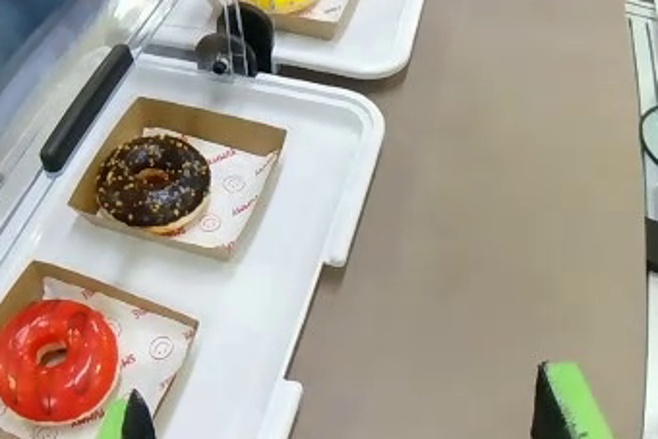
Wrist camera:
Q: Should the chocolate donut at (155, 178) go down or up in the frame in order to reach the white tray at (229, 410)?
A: down
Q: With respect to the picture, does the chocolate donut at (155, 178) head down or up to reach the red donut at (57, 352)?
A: down
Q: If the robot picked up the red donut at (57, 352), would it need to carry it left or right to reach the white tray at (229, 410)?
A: right
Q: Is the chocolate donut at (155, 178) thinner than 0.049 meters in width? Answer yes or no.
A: no
